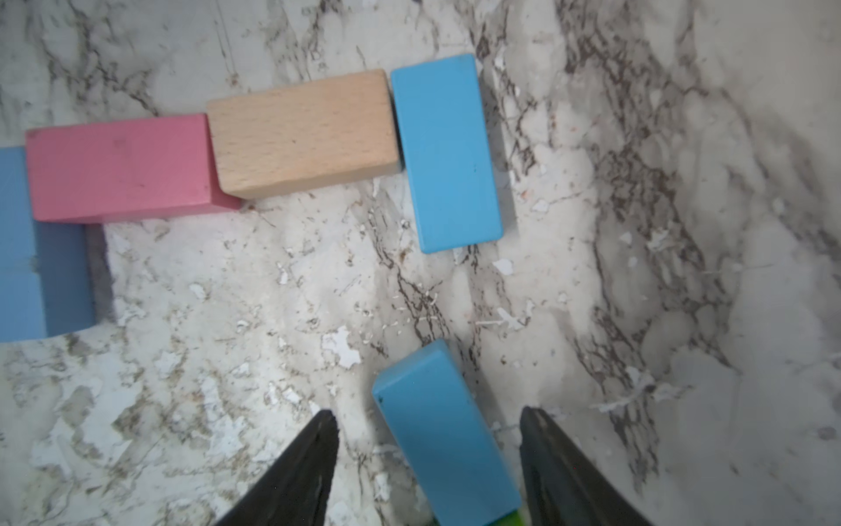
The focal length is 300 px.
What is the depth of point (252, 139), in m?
0.10
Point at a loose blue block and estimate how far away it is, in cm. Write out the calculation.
Location: (441, 427)
Edges: (411, 468), (489, 428)
Size in pixels = √((489 − 411)² + (468 − 428)²) = 88 px
Real size ≈ 2.9 cm
Distance from the camera = focal length × real size / size in pixels = 300 × 2.9 / 88 = 9.9 cm
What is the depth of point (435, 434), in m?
0.10
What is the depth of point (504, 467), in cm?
10.1
